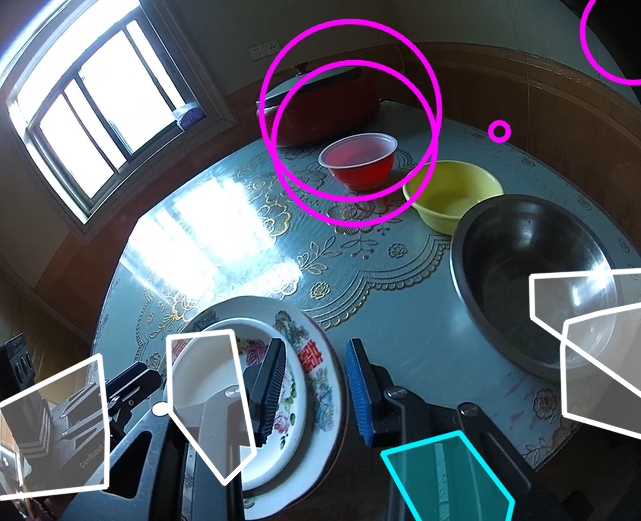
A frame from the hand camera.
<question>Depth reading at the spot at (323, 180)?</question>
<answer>15.6 in, roughly.</answer>
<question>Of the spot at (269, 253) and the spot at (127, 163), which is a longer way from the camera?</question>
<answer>The farther one is the spot at (127, 163).</answer>
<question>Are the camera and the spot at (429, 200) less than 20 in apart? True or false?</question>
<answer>True.</answer>
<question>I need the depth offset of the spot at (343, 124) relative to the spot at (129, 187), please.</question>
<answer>I'd say -25.7 in.</answer>
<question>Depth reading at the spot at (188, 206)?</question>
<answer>About 22.7 in from the camera.</answer>
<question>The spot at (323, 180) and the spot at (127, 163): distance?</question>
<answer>59.2 in or so.</answer>
